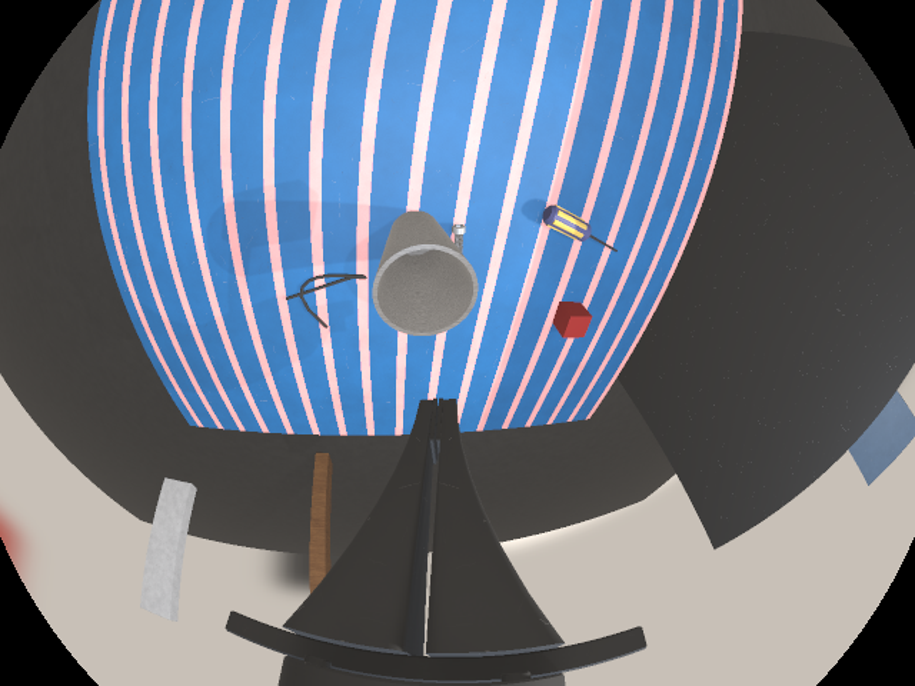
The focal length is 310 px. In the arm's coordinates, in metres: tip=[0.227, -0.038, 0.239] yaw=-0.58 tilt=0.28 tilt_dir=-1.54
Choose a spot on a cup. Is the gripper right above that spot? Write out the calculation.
Cup: at (422, 277)
Spot straight below the gripper: (411, 233)
Gap right in the image: about 0.004 m
Gap up in the image: about -0.026 m
Image right, in the arm's axes = (cos(yaw), sin(yaw)) = (cos(-0.58), sin(-0.58)) = (0.836, -0.548)
Image up, in the arm's axes = (-sin(yaw), cos(yaw)) = (0.548, 0.836)
Move = gap right * image right + gap up * image up = 0.004 * (0.836, -0.548) + (-0.026) * (0.548, 0.836) = (-0.011, -0.024) m
Target = tip + move = (0.227, -0.038) + (-0.011, -0.024) = (0.216, -0.062) m
Distance to move = sqrt((-0.011)^2 + (-0.024)^2) = 0.026 m
Lined up (within 0.02 m)? 0.026 >= 0.02, so no
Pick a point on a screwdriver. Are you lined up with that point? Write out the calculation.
Screwdriver: at (569, 225)
Spot straight below the gripper: (411, 233)
Gap right in the image: about 0.149 m
Gap up in the image: about 0.003 m
Image right, in the arm's axes = (cos(yaw), sin(yaw)) = (cos(-0.58), sin(-0.58)) = (0.836, -0.548)
Image up, in the arm's axes = (-sin(yaw), cos(yaw)) = (0.548, 0.836)
Move = gap right * image right + gap up * image up = 0.149 * (0.836, -0.548) + 0.003 * (0.548, 0.836) = (0.126, -0.079) m
Target = tip + move = (0.227, -0.038) + (0.126, -0.079) = (0.353, -0.117) m
Distance to move = sqrt(0.126^2 + (-0.079)^2) = 0.149 m
Lined up (within 0.02 m)? 0.149 >= 0.02, so no
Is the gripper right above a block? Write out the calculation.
Block: at (572, 319)
Spot straight below the gripper: (411, 233)
Gap right in the image: about 0.164 m
Gap up in the image: about -0.105 m
Image right, in the arm's axes = (cos(yaw), sin(yaw)) = (cos(-0.58), sin(-0.58)) = (0.836, -0.548)
Image up, in the arm's axes = (-sin(yaw), cos(yaw)) = (0.548, 0.836)
Move = gap right * image right + gap up * image up = 0.164 * (0.836, -0.548) + (-0.105) * (0.548, 0.836) = (0.080, -0.178) m
Target = tip + move = (0.227, -0.038) + (0.080, -0.178) = (0.307, -0.216) m
Distance to move = sqrt(0.080^2 + (-0.178)^2) = 0.195 m
Lined up (within 0.02 m)? 0.195 >= 0.02, so no
